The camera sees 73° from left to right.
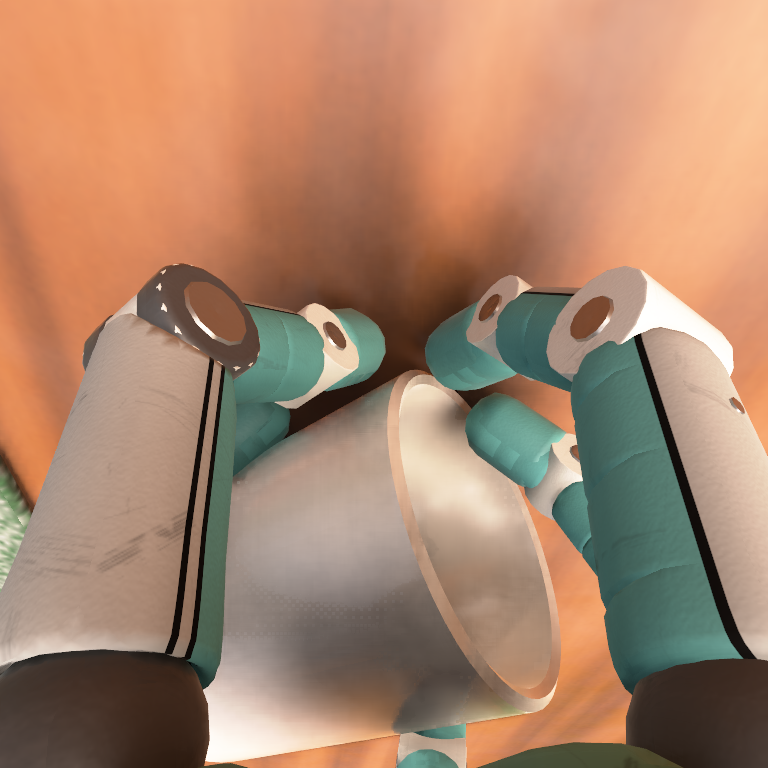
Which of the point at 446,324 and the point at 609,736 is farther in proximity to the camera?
the point at 609,736

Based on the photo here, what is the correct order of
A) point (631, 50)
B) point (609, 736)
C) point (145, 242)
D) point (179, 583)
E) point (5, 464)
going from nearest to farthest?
point (179, 583) < point (631, 50) < point (145, 242) < point (5, 464) < point (609, 736)

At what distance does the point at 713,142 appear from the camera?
10.5 cm

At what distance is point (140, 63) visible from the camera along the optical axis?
0.329 ft

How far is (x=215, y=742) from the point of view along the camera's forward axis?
0.399ft

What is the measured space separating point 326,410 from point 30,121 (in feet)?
0.324

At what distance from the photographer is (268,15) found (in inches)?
3.71

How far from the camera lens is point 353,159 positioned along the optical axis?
4.34 inches

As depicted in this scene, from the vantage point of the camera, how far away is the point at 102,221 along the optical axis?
122mm

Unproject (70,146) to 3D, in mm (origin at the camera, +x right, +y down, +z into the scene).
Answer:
(-67, -51, 111)

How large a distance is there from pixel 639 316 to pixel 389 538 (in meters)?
0.055

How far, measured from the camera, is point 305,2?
9.3cm

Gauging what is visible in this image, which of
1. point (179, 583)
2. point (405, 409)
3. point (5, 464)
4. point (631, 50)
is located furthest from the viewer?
point (5, 464)

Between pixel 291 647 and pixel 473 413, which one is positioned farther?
pixel 473 413

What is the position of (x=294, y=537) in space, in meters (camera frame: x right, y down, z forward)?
(-0.018, 0.031, 0.105)

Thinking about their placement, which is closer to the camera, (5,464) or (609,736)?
(5,464)

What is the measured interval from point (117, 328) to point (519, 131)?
0.279 feet

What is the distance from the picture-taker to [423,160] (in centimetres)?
11.0

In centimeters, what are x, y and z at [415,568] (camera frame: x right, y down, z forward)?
(0.5, 3.2, 9.0)

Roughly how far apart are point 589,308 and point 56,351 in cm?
14.5

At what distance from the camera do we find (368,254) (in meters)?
0.125

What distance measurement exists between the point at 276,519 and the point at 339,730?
0.153 feet
